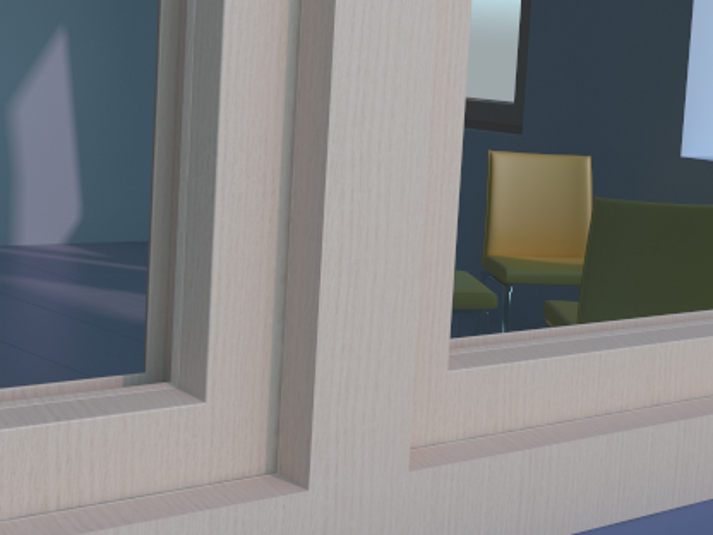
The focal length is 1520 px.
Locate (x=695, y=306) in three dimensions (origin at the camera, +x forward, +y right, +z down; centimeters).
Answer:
(355, 80, 9)

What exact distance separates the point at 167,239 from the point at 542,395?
0.28 metres

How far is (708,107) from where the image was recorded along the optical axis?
5025 millimetres

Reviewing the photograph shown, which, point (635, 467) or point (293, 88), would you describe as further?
point (635, 467)

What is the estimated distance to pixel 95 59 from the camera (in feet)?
23.8

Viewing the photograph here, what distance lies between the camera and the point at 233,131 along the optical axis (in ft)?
2.60

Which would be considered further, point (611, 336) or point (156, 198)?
point (611, 336)

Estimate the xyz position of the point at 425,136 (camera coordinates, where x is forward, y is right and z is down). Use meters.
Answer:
(0.84, 0.04, -0.07)

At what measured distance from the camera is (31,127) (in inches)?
278

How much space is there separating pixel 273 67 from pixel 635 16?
4471 mm

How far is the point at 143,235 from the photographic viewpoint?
7426 mm

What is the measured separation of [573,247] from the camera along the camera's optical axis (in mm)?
4884

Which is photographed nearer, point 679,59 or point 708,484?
point 708,484

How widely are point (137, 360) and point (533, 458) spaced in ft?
12.9

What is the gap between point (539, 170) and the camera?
488 centimetres

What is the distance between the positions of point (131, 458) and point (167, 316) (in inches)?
3.5

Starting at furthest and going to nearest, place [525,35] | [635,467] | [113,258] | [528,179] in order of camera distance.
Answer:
[113,258] → [525,35] → [528,179] → [635,467]

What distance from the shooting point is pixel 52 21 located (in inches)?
280

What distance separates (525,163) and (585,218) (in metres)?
0.26

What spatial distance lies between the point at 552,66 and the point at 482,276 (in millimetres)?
976

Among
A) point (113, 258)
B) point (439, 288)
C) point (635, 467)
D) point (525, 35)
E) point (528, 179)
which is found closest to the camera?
point (439, 288)

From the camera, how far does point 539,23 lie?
546 centimetres

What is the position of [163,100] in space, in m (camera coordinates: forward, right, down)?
(0.82, -0.10, -0.09)
